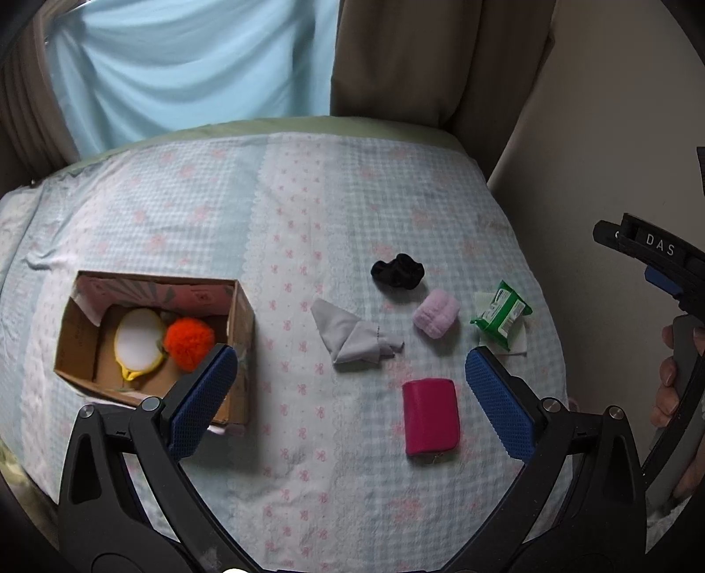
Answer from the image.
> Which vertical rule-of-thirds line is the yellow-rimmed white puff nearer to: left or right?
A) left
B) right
A) left
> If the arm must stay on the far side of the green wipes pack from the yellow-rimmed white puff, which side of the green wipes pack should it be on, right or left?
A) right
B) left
A) right
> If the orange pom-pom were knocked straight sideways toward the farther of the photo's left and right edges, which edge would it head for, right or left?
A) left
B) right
B) right
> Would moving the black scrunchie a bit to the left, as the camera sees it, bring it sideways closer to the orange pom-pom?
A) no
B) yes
B) yes
